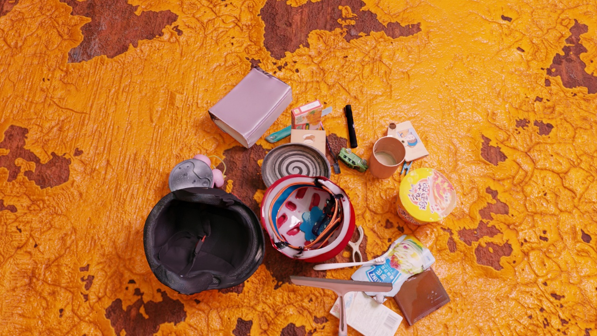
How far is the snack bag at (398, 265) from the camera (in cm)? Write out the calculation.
Endpoints: (364, 292), (423, 245)
Physical size ≈ 18.5 cm
Apparent size = √((423 − 364)² + (292 − 245)²) = 75 px
Focal length ≈ 430 px
Depth = focal length × physical size ÷ apparent size = 430 × 18.5 ÷ 75 = 106.1 cm
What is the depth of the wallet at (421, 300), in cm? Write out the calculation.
Endpoints: (399, 308), (440, 282)
Physical size ≈ 11.8 cm
Apparent size = √((440 − 399)² + (308 − 282)²) = 49 px
Depth = focal length × physical size ÷ apparent size = 430 × 11.8 ÷ 49 = 103.6 cm
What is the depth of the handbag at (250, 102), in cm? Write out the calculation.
Endpoints: (277, 78), (226, 133)
Physical size ≈ 20.8 cm
Apparent size = √((277 − 226)² + (133 − 78)²) = 75 px
Depth = focal length × physical size ÷ apparent size = 430 × 20.8 ÷ 75 = 119.3 cm
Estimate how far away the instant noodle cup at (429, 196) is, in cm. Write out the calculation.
Endpoints: (397, 197), (456, 197)
Physical size ≈ 15.1 cm
Apparent size = 456 − 397 = 59 px
Depth = focal length × physical size ÷ apparent size = 430 × 15.1 ÷ 59 = 110.1 cm
